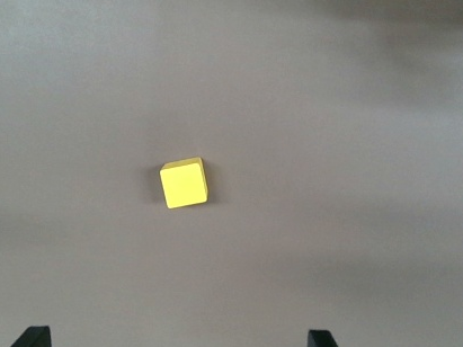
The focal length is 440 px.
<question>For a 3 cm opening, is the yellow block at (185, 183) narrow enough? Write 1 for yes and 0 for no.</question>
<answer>0</answer>
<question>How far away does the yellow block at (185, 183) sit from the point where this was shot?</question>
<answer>52.6 cm</answer>
